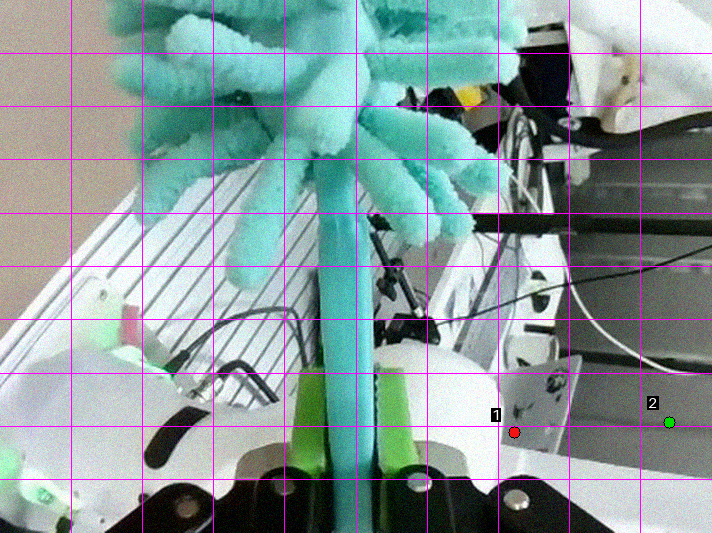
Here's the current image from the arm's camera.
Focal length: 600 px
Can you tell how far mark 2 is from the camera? 2578 mm
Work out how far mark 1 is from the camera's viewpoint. 1034 mm
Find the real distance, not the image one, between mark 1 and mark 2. 2023 mm
